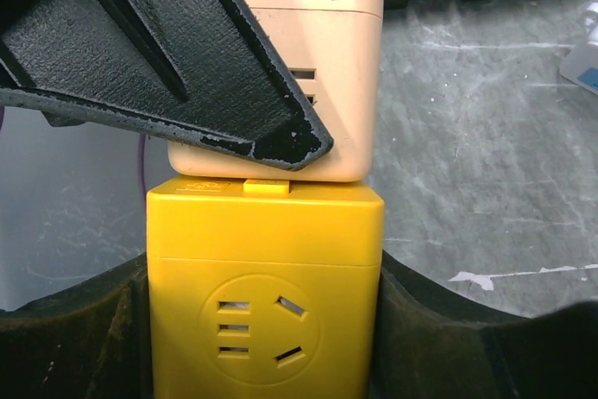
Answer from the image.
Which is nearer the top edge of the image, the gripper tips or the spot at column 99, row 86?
the spot at column 99, row 86
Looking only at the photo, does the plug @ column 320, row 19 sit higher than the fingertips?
yes
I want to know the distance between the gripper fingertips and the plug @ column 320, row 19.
8 centimetres
